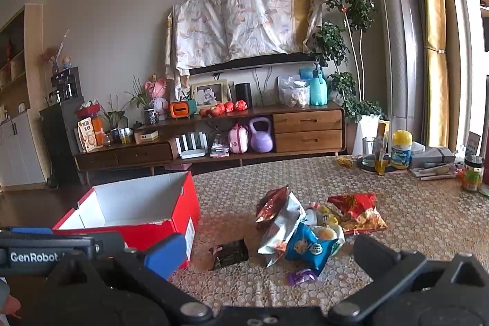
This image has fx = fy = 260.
**If the picture were mirrored horizontally, on which side of the small purple packet at <303, 276> would the jar show up, left or right?**
left

**Suppose the jar and the dark packet at <230, 252> swapped spots. In the image, which side of the dark packet at <230, 252> would the jar then be on: left or right?**
left

**If this photo were rotated a quarter turn clockwise, which part would the red bag at <357, 211> end up in, top or bottom?**
bottom

**In pixel coordinates where y counts downward from the top row, which of the dark packet at <230, 252> or the jar has the smaller y value?**
the jar

